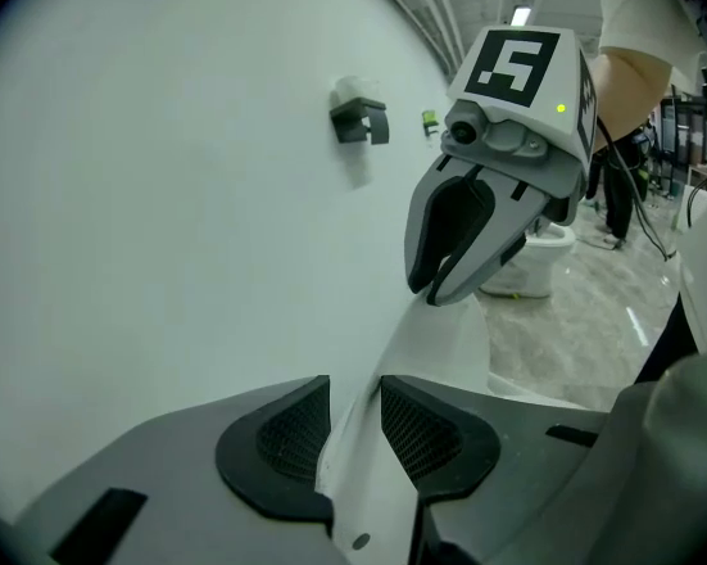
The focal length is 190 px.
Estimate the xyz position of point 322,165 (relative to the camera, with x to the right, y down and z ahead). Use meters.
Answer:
(-0.081, -0.308, 0.461)

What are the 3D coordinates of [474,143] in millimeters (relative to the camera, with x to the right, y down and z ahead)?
(82, -95, 103)

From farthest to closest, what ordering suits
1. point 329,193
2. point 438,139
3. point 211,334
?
1. point 438,139
2. point 329,193
3. point 211,334

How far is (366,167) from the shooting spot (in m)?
0.62

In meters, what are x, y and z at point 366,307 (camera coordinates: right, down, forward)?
(0.045, 0.088, 0.678)

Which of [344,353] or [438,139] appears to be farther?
[438,139]

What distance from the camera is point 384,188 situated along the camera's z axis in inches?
28.55

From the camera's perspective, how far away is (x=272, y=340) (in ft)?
1.27

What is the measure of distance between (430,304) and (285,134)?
0.46 m

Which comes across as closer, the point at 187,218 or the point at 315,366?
the point at 187,218

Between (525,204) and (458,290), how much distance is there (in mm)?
66

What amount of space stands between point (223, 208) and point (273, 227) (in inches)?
4.17

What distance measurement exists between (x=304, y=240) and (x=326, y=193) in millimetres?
150

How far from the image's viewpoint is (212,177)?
0.26 m

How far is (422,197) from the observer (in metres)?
0.15

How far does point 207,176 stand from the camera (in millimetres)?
254

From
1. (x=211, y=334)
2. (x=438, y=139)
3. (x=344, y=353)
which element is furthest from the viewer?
(x=438, y=139)

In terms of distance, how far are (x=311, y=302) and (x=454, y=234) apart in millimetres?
383

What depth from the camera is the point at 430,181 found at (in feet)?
0.46

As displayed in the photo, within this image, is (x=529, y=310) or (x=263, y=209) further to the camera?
(x=529, y=310)

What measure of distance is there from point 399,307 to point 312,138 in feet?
2.57

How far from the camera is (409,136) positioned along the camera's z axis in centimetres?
93.1

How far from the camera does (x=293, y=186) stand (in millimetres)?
398
